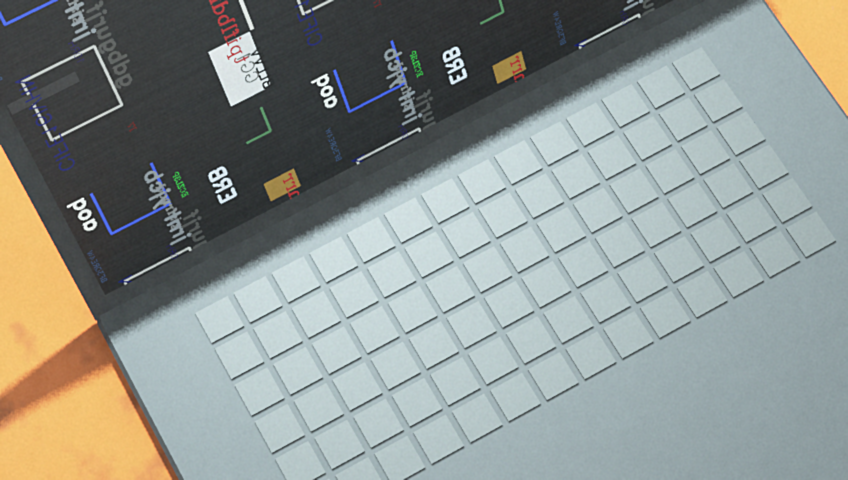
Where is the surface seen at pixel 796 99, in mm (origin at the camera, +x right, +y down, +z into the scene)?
(171, -64, 863)

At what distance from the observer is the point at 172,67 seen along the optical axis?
2.540 feet

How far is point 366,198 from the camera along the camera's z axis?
0.849m

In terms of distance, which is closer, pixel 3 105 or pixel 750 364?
pixel 3 105

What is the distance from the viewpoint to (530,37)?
2.784ft

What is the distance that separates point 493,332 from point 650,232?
0.277ft

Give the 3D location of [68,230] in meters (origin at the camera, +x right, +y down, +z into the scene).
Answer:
(-0.151, -0.004, 0.798)

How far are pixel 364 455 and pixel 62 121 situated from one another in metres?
0.190

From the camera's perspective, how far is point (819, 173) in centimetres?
84.9

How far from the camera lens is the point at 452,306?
828 mm

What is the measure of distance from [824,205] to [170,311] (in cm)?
29.5

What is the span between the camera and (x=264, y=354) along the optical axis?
823 mm

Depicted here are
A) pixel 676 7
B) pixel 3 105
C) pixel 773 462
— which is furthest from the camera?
pixel 676 7

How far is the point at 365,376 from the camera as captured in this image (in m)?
0.817

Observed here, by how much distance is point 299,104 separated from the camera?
32.02 inches

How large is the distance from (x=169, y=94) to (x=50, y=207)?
0.227 feet

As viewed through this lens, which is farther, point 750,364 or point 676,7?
point 676,7
